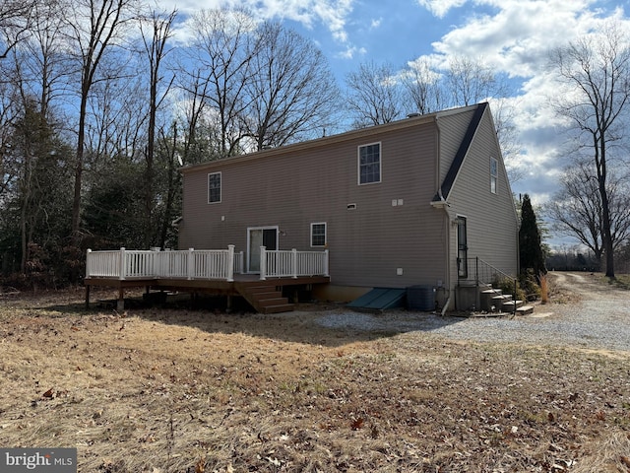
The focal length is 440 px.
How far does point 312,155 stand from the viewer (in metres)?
15.2

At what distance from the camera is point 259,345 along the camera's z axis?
7395mm

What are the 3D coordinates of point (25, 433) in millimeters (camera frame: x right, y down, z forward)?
(-2378, 1611, 3633)

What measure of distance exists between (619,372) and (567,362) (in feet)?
2.27

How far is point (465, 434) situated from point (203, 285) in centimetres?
950

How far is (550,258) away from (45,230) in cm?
4129

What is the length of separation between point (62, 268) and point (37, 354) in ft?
47.1

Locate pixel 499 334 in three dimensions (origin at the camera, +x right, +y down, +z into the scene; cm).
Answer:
(367, 195, 880)

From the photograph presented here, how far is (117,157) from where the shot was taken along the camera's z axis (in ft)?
76.8

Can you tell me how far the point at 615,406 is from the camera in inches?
172

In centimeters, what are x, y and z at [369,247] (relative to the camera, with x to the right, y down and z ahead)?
(170, 35, 1378)

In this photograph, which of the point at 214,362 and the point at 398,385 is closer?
the point at 398,385

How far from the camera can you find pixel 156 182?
22.2m

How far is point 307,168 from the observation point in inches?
603

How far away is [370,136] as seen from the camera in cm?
1388

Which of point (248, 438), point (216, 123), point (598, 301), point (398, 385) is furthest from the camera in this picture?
point (216, 123)

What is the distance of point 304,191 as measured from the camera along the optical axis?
50.3 feet

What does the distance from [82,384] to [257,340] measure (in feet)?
10.9

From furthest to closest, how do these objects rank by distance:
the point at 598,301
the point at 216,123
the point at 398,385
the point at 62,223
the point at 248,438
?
the point at 216,123 → the point at 62,223 → the point at 598,301 → the point at 398,385 → the point at 248,438

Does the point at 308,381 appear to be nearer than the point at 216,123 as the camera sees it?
Yes

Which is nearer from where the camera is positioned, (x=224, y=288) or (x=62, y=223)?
(x=224, y=288)

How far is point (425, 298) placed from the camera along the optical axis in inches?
478

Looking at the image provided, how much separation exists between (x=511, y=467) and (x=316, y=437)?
146 cm
